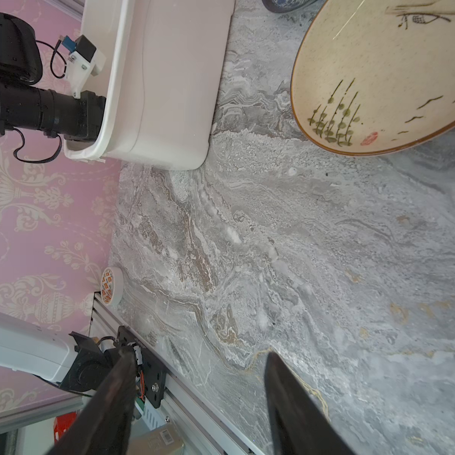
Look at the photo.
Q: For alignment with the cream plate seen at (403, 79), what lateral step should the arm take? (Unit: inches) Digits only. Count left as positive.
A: -7.2
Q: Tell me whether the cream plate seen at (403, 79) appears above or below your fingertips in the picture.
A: above
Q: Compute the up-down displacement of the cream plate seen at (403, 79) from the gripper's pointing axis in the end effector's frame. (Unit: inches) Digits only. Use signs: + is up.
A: 3.7
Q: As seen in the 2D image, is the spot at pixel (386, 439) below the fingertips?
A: yes
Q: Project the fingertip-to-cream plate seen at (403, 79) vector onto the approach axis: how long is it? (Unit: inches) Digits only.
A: 7.7
